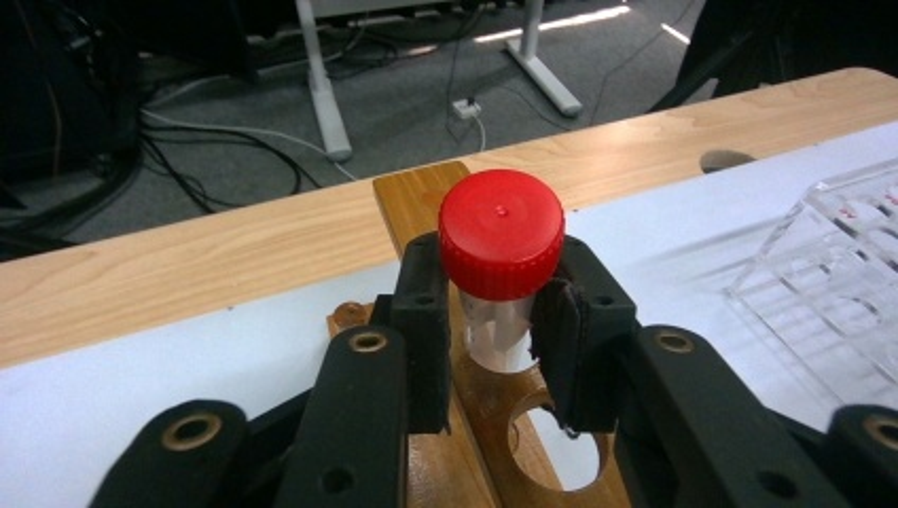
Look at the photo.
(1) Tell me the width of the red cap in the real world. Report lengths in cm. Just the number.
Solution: 1.9
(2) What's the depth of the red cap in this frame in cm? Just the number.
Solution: 7.3
